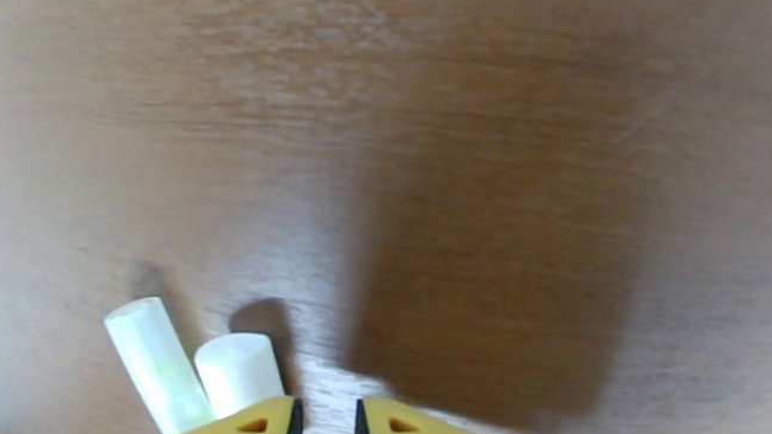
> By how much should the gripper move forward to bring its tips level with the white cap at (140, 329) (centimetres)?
1.6 cm.
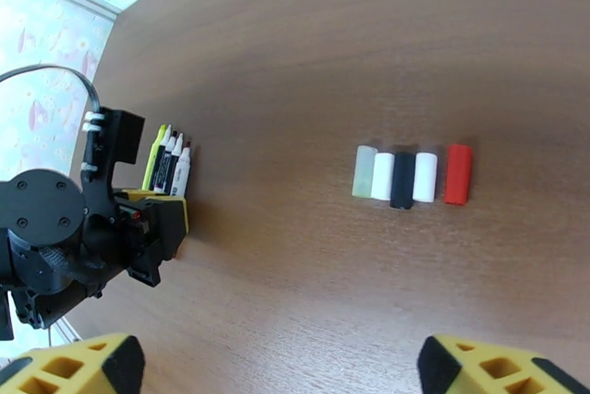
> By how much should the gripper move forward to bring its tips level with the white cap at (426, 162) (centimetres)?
13.5 cm.
